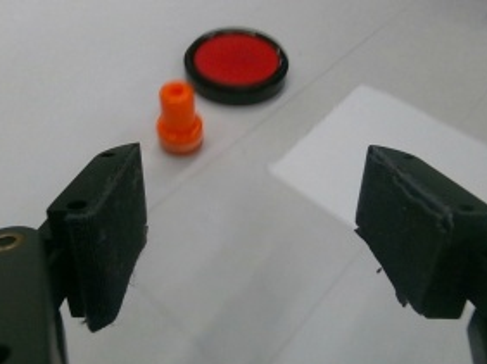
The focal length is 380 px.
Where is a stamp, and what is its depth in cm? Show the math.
Position in the image: (178, 119)
Edges: (179, 81), (179, 154)
Size in the image = 154 − 81 = 73 px
Real size ≈ 3.9 cm
Depth = focal length × real size ÷ size in the image = 380 × 3.9 ÷ 73 = 20.3 cm
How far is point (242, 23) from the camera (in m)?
0.290
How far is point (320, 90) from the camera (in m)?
0.249
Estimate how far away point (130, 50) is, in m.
0.266
